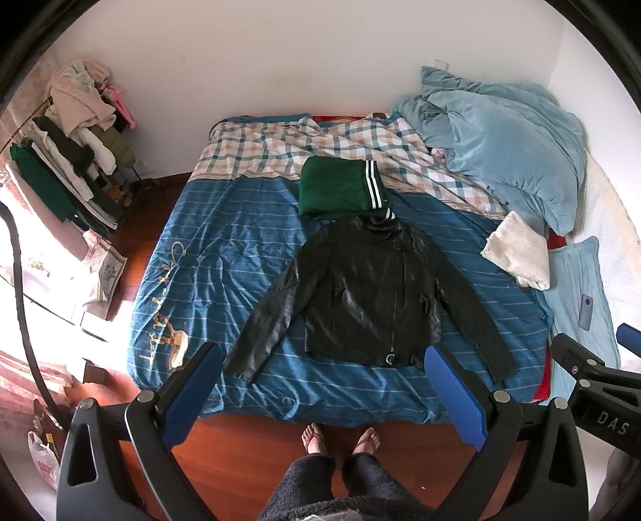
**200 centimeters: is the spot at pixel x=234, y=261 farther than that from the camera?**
No.

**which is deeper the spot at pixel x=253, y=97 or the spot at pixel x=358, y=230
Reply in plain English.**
Of the spot at pixel x=253, y=97 and the spot at pixel x=358, y=230, the camera is farther from the spot at pixel x=253, y=97.

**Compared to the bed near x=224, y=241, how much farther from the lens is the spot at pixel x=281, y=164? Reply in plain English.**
Subtracting the depth of the bed near x=224, y=241 from that of the spot at pixel x=281, y=164 gives 17.6 centimeters.

